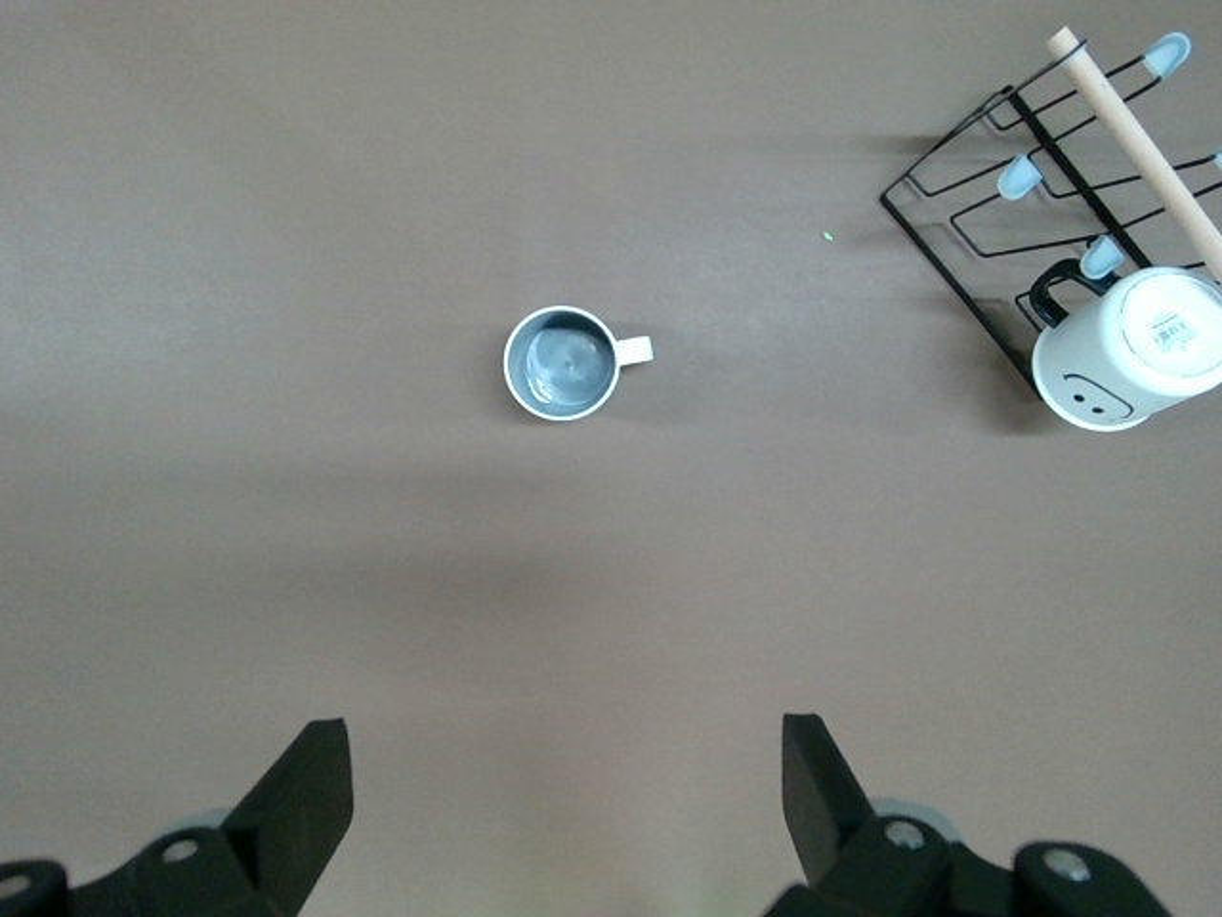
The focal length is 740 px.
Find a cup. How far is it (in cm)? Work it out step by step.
Pixel: (566, 358)
Opposite edges: (519, 403), (604, 323)
Span in the image = sqrt((604 - 519)^2 + (403 - 323)^2) = 117 px
Real span: about 9.3 cm
Distance from the camera = focal length * real span / span in the image = 740 * 9.3 / 117 = 58.8 cm
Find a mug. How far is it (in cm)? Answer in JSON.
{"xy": [1138, 348], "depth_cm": 47.0}
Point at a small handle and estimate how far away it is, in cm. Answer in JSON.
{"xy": [1066, 268], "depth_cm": 51.1}
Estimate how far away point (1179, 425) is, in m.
0.63
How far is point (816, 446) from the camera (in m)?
0.64
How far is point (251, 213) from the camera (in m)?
0.61
